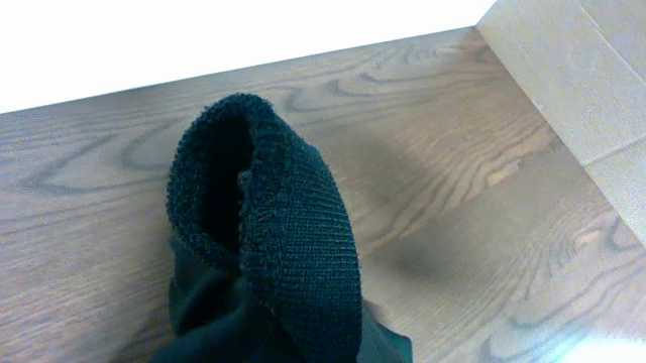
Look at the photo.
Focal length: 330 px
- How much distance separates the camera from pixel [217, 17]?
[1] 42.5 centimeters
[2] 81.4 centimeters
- [1]
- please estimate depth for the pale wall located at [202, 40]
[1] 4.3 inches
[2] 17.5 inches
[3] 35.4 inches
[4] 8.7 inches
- [2]
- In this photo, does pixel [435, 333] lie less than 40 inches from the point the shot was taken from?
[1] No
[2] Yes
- [2]
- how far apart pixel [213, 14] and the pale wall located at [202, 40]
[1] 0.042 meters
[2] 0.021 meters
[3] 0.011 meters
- [1]
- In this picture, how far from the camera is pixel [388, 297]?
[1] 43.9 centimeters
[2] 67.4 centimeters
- [1]
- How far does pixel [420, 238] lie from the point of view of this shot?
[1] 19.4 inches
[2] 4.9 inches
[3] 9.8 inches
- [1]
